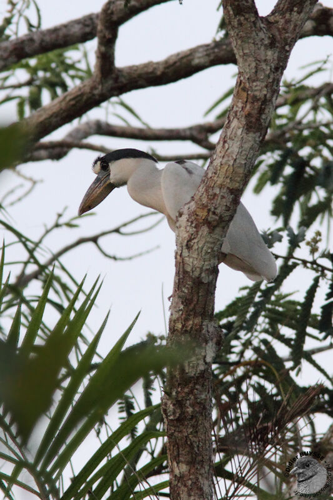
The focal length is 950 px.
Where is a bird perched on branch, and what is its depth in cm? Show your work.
Position in the image: (172, 199)
Edges: (97, 158), (275, 265)
Apparent span = sqrt((275 - 97)**2 + (265 - 158)**2) = 208 px
Real span ~ 43.0 cm
Depth = focal length * real span / apparent span = 950 * 43.0 / 208 = 196.4 cm
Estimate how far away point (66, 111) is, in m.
2.193
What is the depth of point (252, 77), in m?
1.406
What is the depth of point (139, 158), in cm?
202.4
